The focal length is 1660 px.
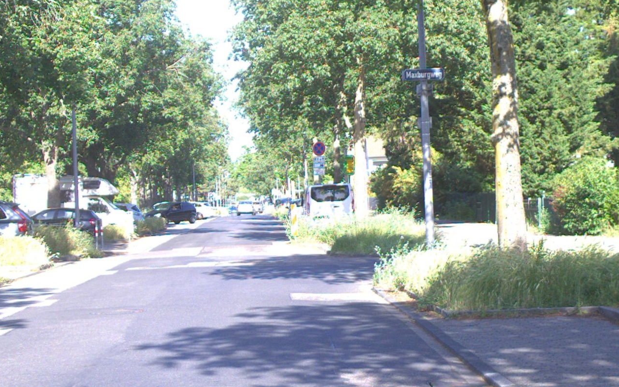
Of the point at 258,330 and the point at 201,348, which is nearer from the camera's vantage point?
the point at 201,348

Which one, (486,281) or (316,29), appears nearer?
(486,281)

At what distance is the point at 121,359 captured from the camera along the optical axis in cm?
1564

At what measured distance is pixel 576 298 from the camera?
19.5m

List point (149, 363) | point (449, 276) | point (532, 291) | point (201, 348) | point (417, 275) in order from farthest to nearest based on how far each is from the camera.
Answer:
point (417, 275) → point (449, 276) → point (532, 291) → point (201, 348) → point (149, 363)

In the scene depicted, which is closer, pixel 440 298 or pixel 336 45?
pixel 440 298

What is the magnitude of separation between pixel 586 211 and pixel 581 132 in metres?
14.7

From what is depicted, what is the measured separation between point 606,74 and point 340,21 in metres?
18.1

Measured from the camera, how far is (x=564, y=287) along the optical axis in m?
20.1

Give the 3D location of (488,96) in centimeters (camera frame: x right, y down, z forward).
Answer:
(676, -365, 6327)

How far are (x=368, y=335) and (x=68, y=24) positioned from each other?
24.0 m

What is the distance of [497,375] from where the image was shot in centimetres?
1427

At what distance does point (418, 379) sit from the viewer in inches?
556

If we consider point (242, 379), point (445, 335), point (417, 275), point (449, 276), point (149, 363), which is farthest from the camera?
point (417, 275)

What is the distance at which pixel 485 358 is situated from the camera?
15.6 m

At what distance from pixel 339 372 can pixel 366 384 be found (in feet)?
3.15

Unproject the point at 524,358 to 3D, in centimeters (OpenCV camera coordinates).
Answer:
(200, 152, 1547)

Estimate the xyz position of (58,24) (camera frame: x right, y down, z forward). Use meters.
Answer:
(-6.18, -4.14, 40.92)

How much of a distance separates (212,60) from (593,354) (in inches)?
2060

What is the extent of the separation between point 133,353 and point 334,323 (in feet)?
14.7

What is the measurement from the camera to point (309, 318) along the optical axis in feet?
67.8

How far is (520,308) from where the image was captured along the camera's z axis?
19.8 m

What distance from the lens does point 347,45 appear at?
49.3 m
